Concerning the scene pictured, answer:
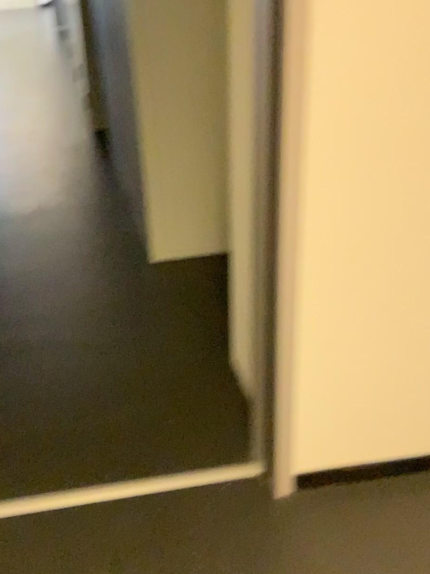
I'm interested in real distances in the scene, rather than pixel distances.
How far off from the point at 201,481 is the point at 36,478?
1.26 ft

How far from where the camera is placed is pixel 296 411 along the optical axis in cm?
157

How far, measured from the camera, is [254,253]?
1501 mm

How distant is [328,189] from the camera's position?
1.37 meters

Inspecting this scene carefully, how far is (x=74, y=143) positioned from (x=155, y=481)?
2.92 metres

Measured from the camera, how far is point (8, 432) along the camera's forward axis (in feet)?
6.14

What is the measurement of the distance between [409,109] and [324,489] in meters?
0.84

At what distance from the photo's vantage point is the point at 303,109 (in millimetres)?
1287

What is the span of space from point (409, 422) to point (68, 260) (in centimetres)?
159

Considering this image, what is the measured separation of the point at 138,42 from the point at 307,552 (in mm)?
1672

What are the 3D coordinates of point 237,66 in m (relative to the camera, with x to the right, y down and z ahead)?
(0.05, -0.48, 1.66)

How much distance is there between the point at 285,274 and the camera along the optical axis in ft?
4.66

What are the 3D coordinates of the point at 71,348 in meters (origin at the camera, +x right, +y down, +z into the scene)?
(-0.44, 0.19, 2.26)

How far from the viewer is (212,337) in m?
2.29

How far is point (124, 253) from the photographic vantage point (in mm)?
2888

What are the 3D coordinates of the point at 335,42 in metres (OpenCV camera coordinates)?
(0.20, -0.40, 1.26)

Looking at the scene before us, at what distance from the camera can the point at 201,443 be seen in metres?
1.82

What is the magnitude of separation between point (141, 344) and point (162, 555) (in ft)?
2.80
